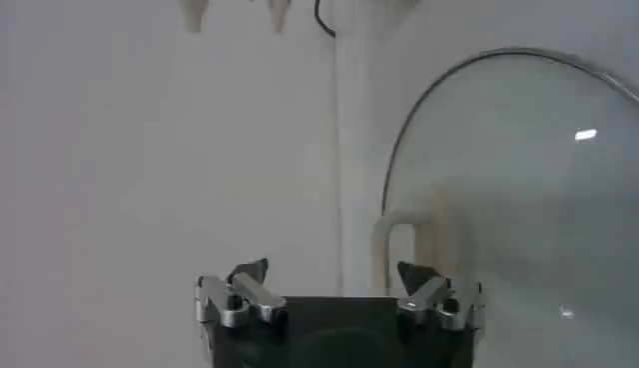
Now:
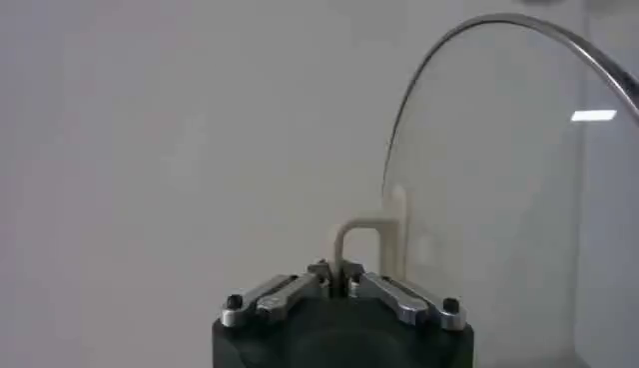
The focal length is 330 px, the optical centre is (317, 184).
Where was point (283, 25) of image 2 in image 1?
[26, 19]
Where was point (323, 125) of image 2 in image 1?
[77, 131]
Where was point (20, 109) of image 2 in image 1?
out of view
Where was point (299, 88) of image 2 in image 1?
[46, 89]
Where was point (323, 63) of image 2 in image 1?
[79, 66]
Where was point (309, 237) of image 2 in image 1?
[54, 260]
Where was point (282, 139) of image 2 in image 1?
[21, 144]
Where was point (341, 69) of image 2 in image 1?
[100, 74]
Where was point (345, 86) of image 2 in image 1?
[104, 92]
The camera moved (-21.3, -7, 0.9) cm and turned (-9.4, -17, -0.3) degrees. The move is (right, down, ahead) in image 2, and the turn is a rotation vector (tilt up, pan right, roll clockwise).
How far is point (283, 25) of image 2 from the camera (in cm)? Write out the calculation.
Match in image 1: (26, 19)
Lens distortion: small
Without the rotation = (26, 19) rotated by (9.4, 17, 0.3) degrees = (151, -16)
Parallax in x = 151 - 283 = -132 px
Pixels from centre = 151 - 317 = -166 px
Depth = (focal length * move right - pixels from centre * move ahead) / parallax = (330 * (-21.3) - (-166) * 0.9) / (-132) = (-7029 - (-149.4)) / (-132) = -6879.6 / (-132) = 52.1 cm
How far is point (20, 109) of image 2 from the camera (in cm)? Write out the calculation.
Match in image 1: out of view, so can't triangulate
Depth: about 58.7 cm
